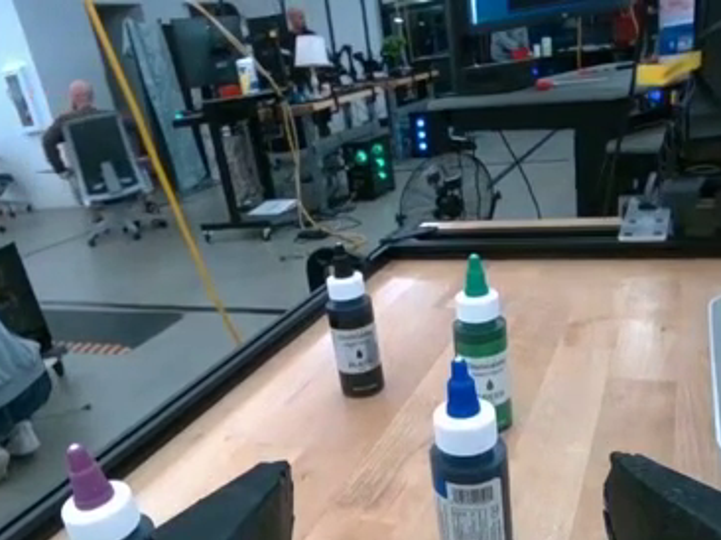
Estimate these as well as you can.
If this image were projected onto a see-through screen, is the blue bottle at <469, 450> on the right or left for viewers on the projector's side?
right

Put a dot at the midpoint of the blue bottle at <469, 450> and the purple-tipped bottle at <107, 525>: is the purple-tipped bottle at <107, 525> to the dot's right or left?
left

